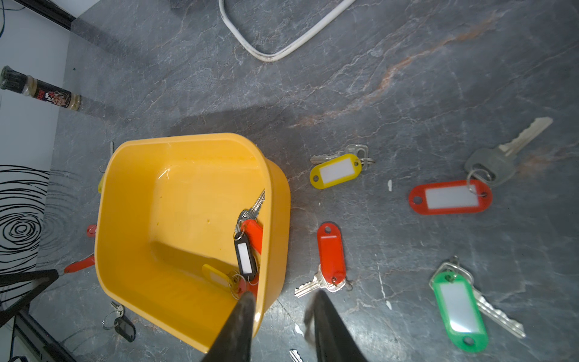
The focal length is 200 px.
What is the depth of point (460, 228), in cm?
14.7
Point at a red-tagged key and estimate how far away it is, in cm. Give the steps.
Location: (330, 248)
Edges: (319, 255), (343, 251)
Span in pixels = sqrt((343 - 319)**2 + (255 - 251)**2) = 24 px
True span ~ 2.2 cm
Distance = focal length * true span / span in pixels = 200 * 2.2 / 24 = 18.3 cm
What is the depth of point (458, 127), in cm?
15.4
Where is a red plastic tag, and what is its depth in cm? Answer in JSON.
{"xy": [443, 198], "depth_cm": 15.1}
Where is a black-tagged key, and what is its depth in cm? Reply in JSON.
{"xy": [123, 326], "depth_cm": 31.1}
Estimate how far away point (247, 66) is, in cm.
25.3
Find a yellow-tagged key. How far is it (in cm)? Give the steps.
Location: (340, 170)
Edges: (310, 180), (361, 162)
Span in pixels = sqrt((361 - 310)**2 + (180 - 162)**2) = 54 px
True span ~ 4.9 cm
Distance = focal length * true span / span in pixels = 200 * 4.9 / 54 = 18.1 cm
